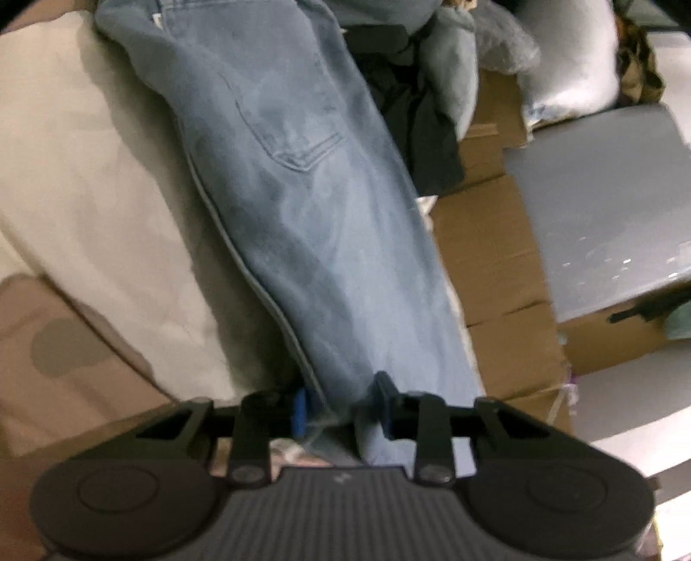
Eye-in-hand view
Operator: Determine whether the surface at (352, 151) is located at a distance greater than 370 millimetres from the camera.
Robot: No
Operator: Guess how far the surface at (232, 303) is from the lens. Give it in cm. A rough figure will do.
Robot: I'd estimate 13 centimetres.
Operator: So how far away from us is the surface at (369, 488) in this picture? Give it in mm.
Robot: Roughly 55 millimetres from the viewpoint.
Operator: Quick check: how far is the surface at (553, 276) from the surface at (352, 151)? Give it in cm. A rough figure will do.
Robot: I get 49 centimetres.
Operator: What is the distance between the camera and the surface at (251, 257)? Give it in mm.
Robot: About 119 millimetres.
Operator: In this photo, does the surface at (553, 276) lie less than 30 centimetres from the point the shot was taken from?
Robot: No
